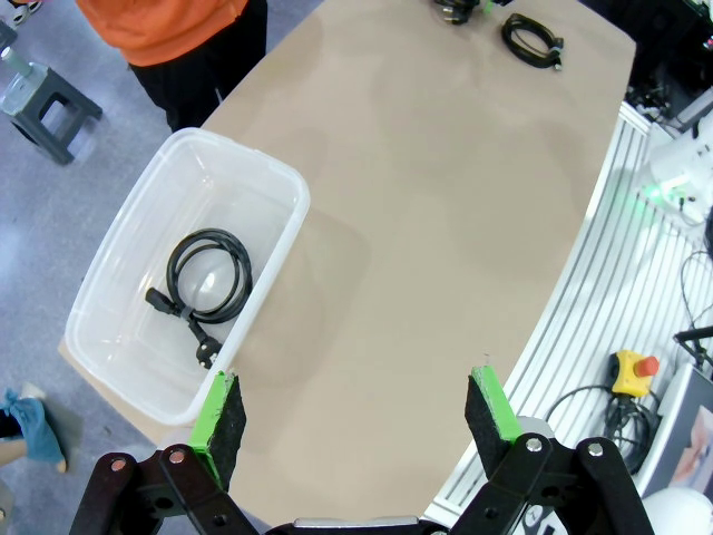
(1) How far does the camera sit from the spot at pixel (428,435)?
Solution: 51 centimeters
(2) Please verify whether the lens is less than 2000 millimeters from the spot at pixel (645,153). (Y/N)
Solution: Y
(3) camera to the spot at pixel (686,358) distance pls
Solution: 69 centimeters
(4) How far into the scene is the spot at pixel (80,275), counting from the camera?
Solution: 145 centimeters
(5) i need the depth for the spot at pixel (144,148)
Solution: 155 centimeters
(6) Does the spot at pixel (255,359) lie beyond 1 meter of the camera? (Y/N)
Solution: N
